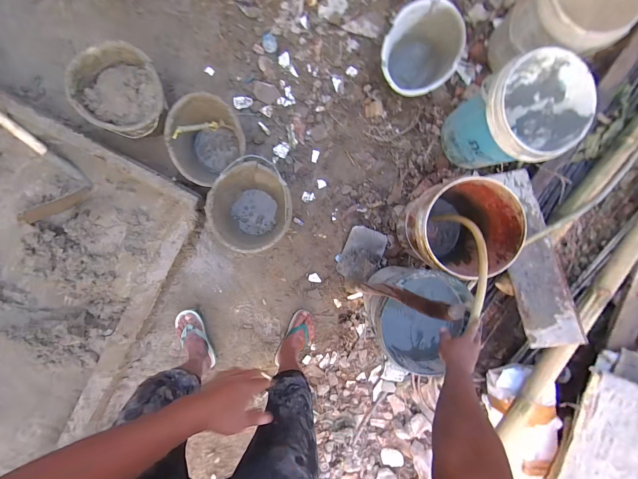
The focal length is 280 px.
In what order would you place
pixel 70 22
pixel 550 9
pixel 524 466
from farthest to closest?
pixel 70 22 → pixel 524 466 → pixel 550 9

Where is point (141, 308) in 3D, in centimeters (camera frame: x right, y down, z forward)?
(-67.0, 25.9, 104.4)

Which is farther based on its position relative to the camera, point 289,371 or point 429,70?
point 429,70

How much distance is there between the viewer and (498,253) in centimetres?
91.0

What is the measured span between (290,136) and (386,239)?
59.2cm

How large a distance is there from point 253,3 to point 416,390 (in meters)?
1.778

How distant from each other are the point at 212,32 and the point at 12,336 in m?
1.431

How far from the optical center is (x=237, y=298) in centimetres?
117.0

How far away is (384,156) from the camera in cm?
115.8

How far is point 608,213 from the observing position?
117.1 centimetres

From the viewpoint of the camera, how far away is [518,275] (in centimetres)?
101.1

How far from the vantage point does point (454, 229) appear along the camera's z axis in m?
1.141

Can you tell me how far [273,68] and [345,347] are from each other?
1225 mm

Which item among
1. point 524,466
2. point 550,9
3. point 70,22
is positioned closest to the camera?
point 550,9

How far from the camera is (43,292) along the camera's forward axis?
1.126 metres

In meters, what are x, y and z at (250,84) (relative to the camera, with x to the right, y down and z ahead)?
(-0.285, -0.647, 1.156)

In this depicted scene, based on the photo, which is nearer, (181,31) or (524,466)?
(524,466)

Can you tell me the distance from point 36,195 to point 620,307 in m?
2.413

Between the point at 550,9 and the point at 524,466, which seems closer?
the point at 550,9

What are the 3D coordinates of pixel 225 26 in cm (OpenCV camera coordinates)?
(-39.1, -88.9, 115.3)

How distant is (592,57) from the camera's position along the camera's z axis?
1118 mm

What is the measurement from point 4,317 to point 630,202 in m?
2.529

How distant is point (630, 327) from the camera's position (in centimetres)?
113.8
